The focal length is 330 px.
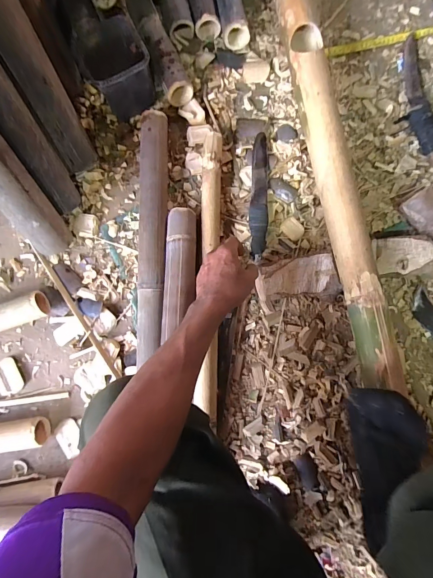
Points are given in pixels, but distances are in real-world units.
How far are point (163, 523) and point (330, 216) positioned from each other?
1.642 ft

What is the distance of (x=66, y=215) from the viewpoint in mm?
653

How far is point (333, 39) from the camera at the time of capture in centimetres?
70.5

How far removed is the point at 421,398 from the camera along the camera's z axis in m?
0.592

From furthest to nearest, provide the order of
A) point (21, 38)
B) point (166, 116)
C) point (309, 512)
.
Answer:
point (166, 116) → point (309, 512) → point (21, 38)

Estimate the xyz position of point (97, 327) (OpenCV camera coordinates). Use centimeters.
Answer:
(-23.0, 7.4, 62.9)

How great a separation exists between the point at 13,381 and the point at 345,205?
68.4cm

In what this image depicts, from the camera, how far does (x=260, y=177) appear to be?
2.126 ft

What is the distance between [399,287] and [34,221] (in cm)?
68.0

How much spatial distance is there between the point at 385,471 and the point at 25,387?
2.052 ft

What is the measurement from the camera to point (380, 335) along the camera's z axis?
52.3 centimetres

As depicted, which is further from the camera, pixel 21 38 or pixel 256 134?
pixel 256 134

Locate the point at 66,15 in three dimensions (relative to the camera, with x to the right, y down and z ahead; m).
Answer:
(-0.315, -0.572, 0.680)

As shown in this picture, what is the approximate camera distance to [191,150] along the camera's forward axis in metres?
0.678

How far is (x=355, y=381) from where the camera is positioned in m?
0.596

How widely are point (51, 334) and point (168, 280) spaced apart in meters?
0.264

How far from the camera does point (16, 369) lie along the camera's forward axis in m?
0.626

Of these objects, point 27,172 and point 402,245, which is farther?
point 402,245

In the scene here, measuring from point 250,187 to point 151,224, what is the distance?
214mm

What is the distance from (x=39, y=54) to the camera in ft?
1.633

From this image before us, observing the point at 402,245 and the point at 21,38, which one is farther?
the point at 402,245

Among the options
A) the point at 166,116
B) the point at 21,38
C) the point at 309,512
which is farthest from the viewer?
the point at 166,116

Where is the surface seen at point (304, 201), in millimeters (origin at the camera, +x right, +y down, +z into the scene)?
(176, -176, 651)
